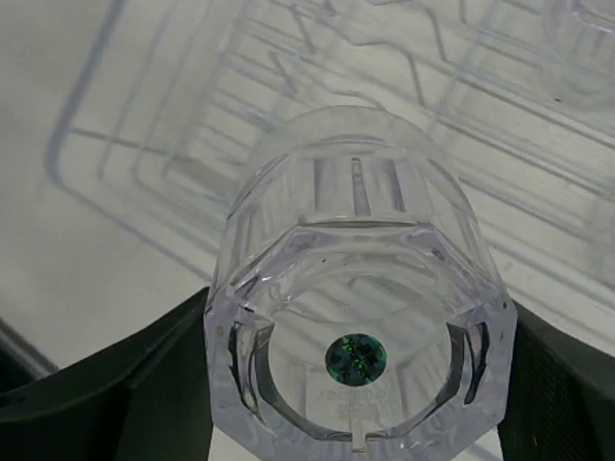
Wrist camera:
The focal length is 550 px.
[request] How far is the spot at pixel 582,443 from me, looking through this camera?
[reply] The depth of the spot at pixel 582,443 is 7.0 cm.
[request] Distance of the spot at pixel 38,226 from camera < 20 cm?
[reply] no
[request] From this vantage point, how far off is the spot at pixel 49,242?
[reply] In this image, the depth of the spot at pixel 49,242 is roughly 49.6 cm.
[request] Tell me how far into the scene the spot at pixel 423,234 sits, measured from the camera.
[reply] Along the camera's viewing axis, the spot at pixel 423,234 is 10.6 cm out.
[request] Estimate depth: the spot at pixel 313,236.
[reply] The camera sees the spot at pixel 313,236 at a depth of 10.6 cm.
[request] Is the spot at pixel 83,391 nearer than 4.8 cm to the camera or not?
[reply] no
